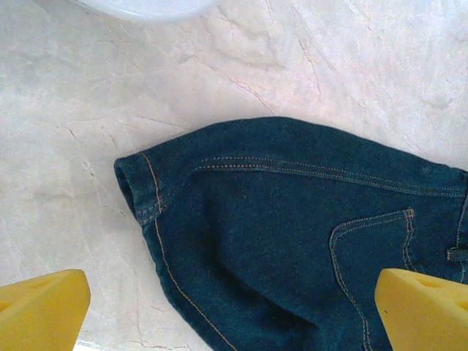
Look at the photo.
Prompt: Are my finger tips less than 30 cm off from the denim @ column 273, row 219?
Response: Yes.

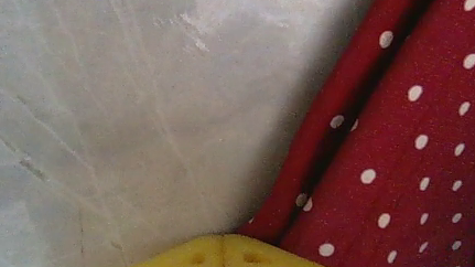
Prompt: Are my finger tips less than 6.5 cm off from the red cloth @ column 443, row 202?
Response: Yes.

